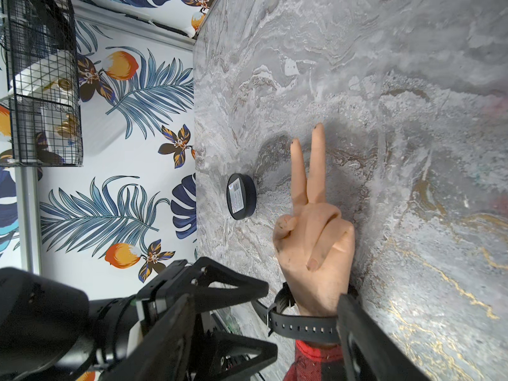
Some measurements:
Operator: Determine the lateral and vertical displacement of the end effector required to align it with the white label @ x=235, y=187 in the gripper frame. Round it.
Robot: Left: 6 cm, then down: 9 cm
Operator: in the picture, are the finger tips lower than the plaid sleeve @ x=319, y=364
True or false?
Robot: False
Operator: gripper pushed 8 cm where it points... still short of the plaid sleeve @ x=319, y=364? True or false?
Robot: False
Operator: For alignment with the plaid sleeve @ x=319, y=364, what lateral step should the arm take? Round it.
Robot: Right: 5 cm
